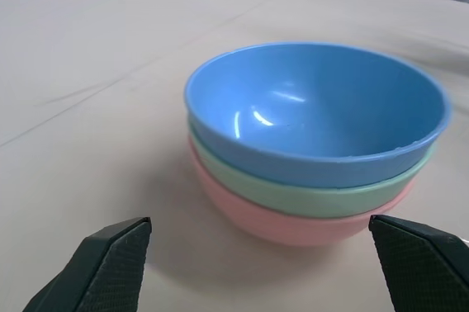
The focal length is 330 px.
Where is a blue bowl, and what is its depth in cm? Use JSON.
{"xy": [318, 111], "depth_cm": 22.5}
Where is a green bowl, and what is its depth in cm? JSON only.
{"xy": [297, 191], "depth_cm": 13.6}
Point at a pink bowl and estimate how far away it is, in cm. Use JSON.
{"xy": [297, 226], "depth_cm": 15.3}
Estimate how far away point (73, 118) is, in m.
0.279
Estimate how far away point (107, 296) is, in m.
0.069
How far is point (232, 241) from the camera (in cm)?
19.1
